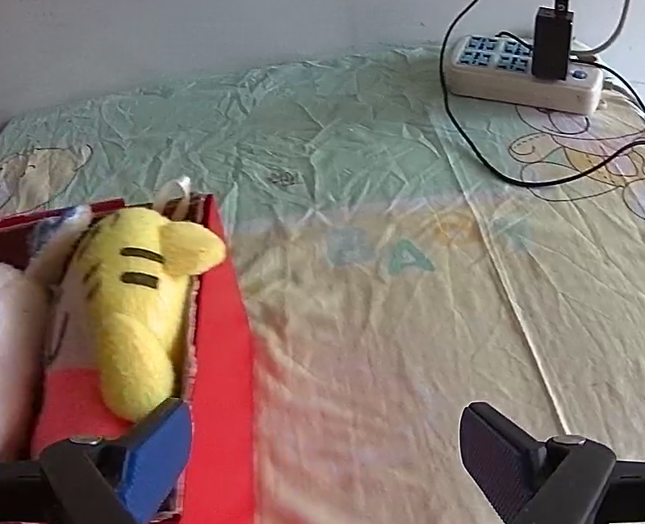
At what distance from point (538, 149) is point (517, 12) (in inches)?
9.91

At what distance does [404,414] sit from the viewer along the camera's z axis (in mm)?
361

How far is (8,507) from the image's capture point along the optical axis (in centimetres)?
8.2

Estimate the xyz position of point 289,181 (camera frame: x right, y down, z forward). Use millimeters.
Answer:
(-30, -73, 544)

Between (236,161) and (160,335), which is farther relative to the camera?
(236,161)

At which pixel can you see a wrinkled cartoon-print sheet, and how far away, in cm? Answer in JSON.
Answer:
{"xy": [408, 263], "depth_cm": 45.2}

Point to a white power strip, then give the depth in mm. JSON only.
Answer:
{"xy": [521, 73], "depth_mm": 573}

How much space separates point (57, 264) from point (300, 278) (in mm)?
202

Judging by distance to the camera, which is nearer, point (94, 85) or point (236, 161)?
point (236, 161)

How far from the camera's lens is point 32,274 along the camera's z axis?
0.29 meters

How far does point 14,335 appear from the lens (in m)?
0.26

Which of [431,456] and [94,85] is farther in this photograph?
[94,85]

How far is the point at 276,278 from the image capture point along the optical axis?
0.46 metres

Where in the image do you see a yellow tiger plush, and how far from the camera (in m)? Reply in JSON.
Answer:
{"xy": [134, 303], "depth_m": 0.248}

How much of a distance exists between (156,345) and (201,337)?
0.098 ft

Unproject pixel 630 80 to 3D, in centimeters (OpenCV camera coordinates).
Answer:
(43.1, -25.5, 73.8)

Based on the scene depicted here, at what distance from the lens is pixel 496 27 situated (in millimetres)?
692

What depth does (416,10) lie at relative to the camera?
67.8 centimetres

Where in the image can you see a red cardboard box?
[223,352]

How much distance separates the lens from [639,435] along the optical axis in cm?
32.2

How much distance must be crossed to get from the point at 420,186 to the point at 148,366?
340 millimetres
